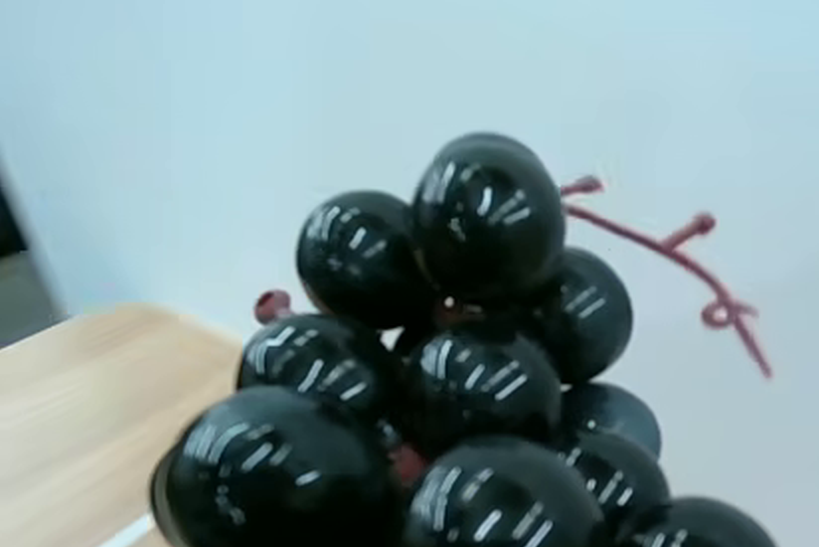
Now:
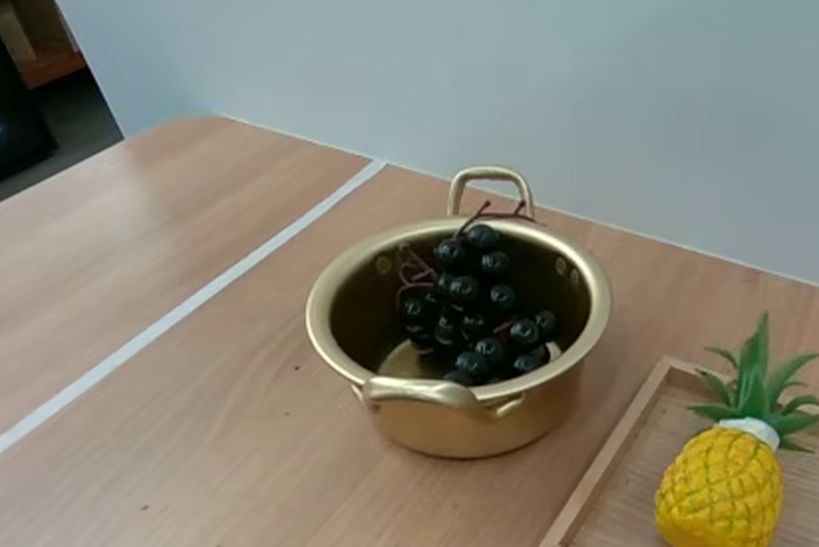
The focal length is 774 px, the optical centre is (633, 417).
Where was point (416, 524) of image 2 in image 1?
out of view
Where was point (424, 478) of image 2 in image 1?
out of view
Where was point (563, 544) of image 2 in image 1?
out of view
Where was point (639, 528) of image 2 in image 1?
out of view
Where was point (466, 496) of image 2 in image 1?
out of view
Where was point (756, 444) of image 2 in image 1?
out of view
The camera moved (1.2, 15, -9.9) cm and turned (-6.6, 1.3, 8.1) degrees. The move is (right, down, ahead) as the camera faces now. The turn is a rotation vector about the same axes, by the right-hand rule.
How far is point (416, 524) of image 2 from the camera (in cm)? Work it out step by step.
Match in image 1: out of view, so can't triangulate
Depth by eye: about 40.7 cm
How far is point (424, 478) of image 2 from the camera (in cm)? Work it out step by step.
Match in image 1: out of view, so can't triangulate
Depth by eye: about 42.7 cm
